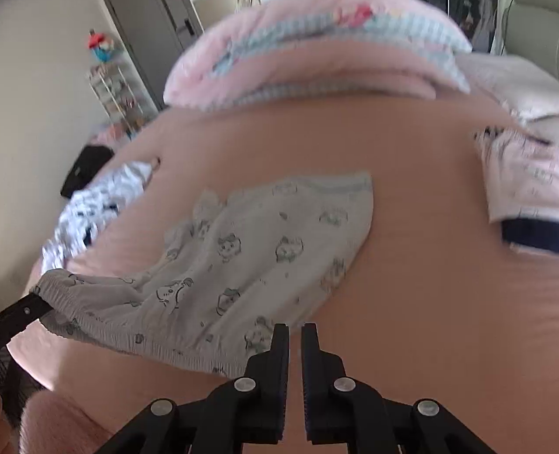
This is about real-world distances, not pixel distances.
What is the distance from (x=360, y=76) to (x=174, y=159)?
1.868 ft

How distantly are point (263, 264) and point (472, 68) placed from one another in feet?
3.385

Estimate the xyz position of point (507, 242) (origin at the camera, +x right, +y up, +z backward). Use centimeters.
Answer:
(28.6, -0.9, -25.2)

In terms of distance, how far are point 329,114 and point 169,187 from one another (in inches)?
16.84

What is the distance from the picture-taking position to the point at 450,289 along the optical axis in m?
0.244

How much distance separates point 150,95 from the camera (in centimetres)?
251.0

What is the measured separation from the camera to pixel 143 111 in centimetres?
239.2

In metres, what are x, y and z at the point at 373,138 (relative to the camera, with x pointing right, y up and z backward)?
(0.182, 0.180, -0.496)

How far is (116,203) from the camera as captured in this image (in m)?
0.627

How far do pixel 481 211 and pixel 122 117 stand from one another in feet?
9.003

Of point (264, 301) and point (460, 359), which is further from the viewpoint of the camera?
point (264, 301)

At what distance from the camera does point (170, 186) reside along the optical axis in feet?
2.002

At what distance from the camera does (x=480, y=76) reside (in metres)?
0.630

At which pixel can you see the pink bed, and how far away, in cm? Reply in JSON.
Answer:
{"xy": [429, 307], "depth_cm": 23.9}

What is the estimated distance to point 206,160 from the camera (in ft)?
2.114

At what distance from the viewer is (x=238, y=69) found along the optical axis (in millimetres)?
729

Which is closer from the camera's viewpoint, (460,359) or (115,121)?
(460,359)

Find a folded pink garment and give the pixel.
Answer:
(551, 194)

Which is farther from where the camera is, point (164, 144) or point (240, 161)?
point (164, 144)

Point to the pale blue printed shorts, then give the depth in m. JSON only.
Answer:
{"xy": [254, 259], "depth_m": 0.334}
